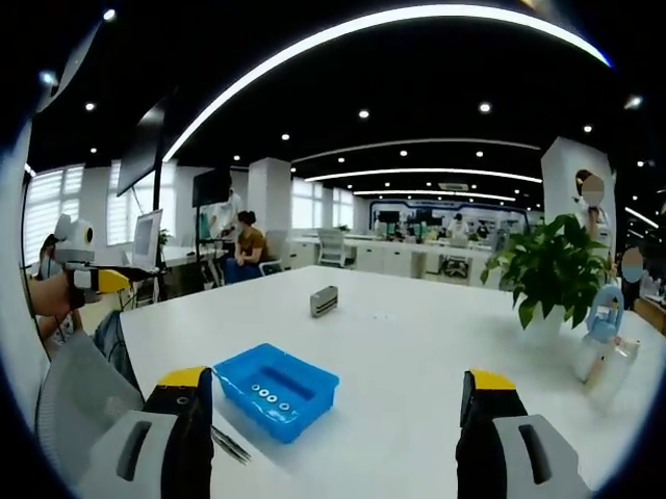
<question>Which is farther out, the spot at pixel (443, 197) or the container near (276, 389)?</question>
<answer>the spot at pixel (443, 197)</answer>
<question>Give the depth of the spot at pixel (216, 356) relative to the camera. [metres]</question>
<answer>~0.386 metres</answer>
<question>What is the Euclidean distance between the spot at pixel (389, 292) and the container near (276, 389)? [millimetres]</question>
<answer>~650 millimetres</answer>
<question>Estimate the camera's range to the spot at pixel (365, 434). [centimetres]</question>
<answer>~23.0 centimetres</answer>
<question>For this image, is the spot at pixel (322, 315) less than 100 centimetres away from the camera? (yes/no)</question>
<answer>yes</answer>
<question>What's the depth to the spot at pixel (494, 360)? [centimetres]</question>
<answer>~35.8 centimetres</answer>
